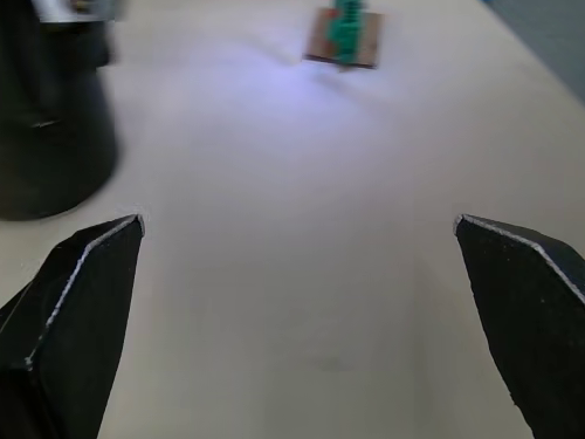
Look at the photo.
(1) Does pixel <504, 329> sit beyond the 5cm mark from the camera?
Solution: Yes.
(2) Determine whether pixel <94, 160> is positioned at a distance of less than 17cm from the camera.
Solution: Yes.
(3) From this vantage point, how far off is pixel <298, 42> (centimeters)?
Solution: 18.7cm.
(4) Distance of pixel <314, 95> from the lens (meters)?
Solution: 0.165m.
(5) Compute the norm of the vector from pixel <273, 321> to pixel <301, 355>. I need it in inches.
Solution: 0.4in.
